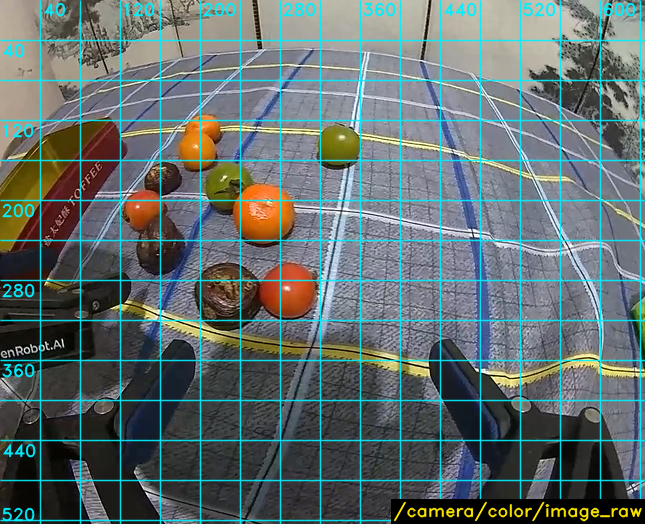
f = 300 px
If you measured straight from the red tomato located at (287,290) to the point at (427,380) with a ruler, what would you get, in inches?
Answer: 3.7 inches or so.
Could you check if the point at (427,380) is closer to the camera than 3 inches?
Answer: No
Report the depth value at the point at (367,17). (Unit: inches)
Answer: Close to 24.2 inches.
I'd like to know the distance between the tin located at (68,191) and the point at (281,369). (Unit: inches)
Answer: roughly 10.3 inches
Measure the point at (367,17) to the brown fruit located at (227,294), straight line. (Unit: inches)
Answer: roughly 33.8 inches
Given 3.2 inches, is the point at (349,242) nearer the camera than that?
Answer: No
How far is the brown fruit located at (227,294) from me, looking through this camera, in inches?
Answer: Its depth is about 6.2 inches.
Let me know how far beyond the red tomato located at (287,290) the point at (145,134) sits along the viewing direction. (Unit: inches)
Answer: Close to 5.7 inches.
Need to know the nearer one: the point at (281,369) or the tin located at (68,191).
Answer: Pretty sure it's the point at (281,369).
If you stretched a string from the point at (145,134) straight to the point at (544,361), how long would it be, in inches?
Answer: It comes to 18.3 inches.
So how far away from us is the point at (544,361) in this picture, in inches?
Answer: The camera is 5.9 inches from the point at (544,361).
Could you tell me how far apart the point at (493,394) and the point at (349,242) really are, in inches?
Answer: Roughly 5.9 inches.
